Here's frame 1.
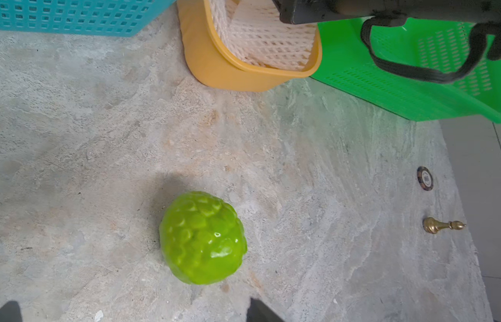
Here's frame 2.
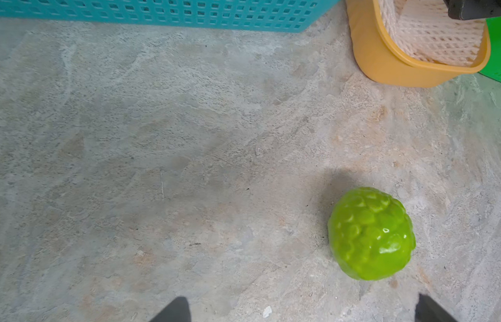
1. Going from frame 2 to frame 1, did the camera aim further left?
No.
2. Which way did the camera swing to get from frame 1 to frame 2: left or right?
Left.
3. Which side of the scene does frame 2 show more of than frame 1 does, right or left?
Left.
